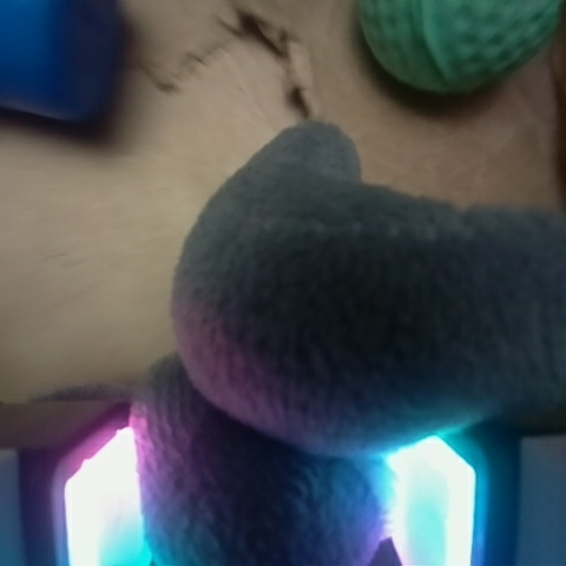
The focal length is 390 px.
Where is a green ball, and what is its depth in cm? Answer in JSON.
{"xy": [459, 41], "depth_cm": 6.4}
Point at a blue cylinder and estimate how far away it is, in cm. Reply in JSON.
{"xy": [4, 53], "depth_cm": 5.6}
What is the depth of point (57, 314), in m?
0.08
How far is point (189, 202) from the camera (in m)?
0.09
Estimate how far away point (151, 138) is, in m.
0.09
